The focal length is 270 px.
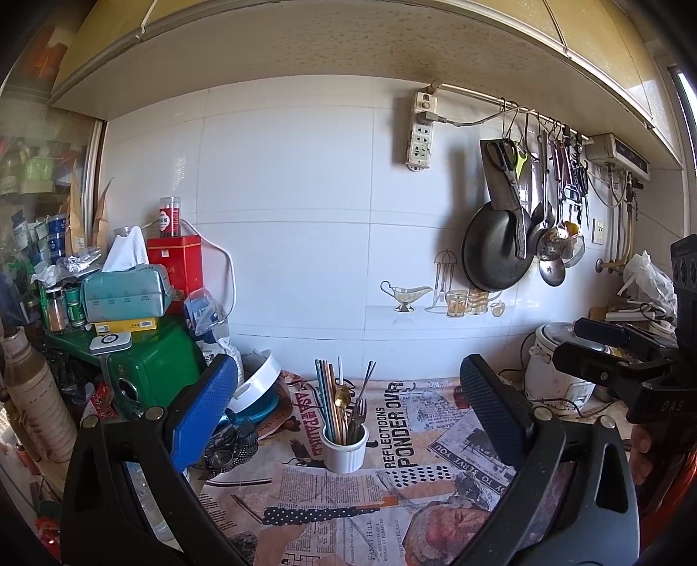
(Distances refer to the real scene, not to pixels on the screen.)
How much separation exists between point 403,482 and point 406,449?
9.7 cm

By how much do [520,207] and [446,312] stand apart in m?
0.331

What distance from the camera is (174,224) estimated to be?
0.539 meters

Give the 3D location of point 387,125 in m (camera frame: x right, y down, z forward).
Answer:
(0.091, -0.370, 0.560)

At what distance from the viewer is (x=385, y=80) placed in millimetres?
530

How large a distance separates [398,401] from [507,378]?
366mm

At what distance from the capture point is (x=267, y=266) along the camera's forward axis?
24.74 inches

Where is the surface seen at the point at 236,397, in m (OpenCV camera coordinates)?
(-0.228, 0.236, 0.470)

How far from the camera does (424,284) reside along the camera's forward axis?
0.651 metres

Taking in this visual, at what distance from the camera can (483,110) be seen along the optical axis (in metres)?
0.543

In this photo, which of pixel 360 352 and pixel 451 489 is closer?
pixel 451 489

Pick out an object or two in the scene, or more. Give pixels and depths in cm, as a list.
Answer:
- tissue box (124, 292): 40.0 cm
- small white ribbed cup (344, 449): 40.7 cm
- red tin (174, 266): 52.9 cm
- green box (157, 370): 38.3 cm
- tilted white bowl (257, 383): 50.0 cm
- gold spoon (342, 397): 49.4 cm

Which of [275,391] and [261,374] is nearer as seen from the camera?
[261,374]

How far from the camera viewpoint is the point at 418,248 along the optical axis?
2.069ft

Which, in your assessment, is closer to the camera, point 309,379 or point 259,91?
point 259,91

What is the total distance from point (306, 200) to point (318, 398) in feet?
1.682

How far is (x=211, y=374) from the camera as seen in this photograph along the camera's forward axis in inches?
3.70

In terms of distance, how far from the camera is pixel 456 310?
0.670 m
